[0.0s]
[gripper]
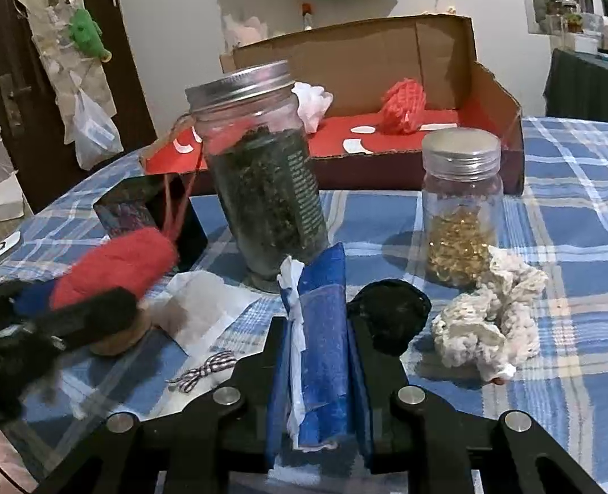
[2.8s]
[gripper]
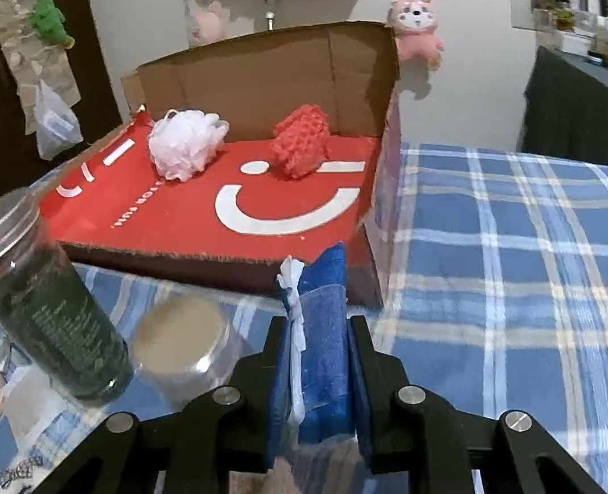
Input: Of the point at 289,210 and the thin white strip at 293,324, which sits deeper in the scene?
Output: the point at 289,210
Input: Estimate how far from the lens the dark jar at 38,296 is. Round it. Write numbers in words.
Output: thirteen centimetres
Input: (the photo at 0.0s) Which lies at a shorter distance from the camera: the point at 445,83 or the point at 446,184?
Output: the point at 446,184
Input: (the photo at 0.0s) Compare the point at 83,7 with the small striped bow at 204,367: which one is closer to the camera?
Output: the small striped bow at 204,367
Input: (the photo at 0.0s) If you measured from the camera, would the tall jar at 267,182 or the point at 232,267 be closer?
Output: the tall jar at 267,182
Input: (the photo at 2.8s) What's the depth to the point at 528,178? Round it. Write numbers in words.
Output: twenty-nine centimetres
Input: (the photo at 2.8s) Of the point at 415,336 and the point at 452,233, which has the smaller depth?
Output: the point at 415,336
